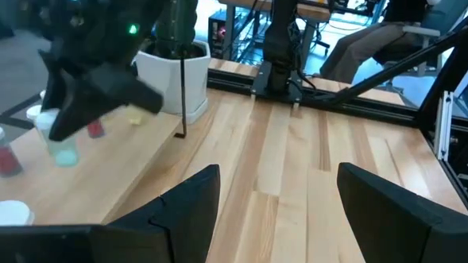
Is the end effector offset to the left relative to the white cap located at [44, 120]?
No.

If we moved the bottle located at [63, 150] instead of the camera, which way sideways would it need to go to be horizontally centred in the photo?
Right.

